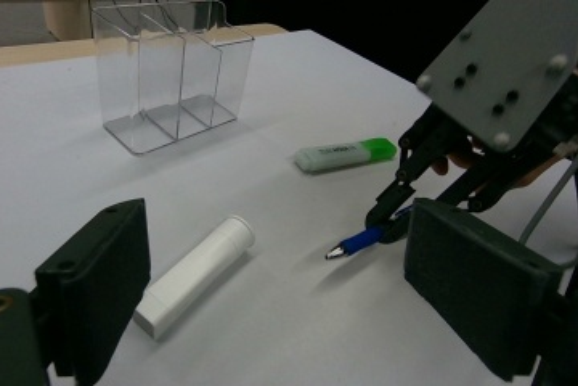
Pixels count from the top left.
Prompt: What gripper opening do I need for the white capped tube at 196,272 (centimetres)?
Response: Roughly 2.3 cm

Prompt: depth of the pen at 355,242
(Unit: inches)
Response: Roughly 9.5 in

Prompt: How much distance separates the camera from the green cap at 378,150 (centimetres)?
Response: Roughly 36.1 cm

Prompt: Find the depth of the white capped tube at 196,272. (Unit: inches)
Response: Roughly 8.1 in

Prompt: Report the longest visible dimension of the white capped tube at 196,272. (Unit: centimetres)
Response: Roughly 9.0 cm

